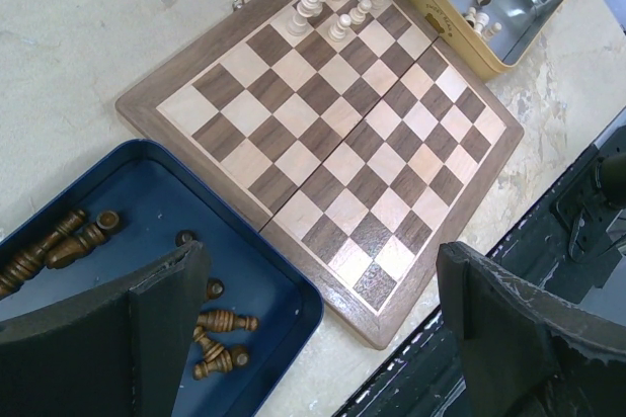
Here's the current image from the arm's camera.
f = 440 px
[request] You're trying to reach the blue tray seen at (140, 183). Move left or right?
[reply] left
[request] distance gripper fingertips→the board seen at (342, 136)?
[reply] about 24.6 centimeters
[request] What's the z-distance of the blue tray from the camera?
[reply] about 33.0 centimeters
